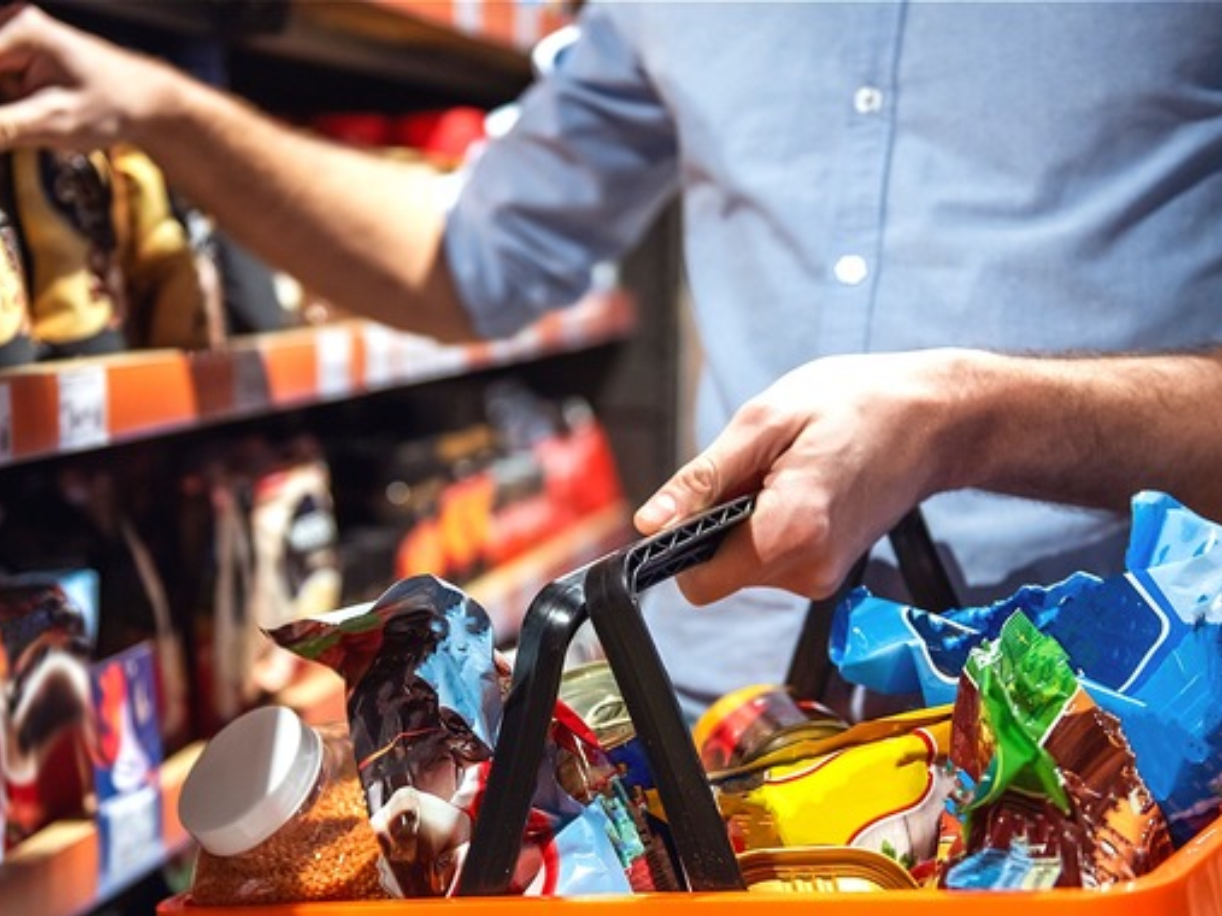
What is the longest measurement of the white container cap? The longest measurement of the white container cap is around 6.8 cm.
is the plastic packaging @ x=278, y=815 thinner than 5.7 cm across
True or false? False
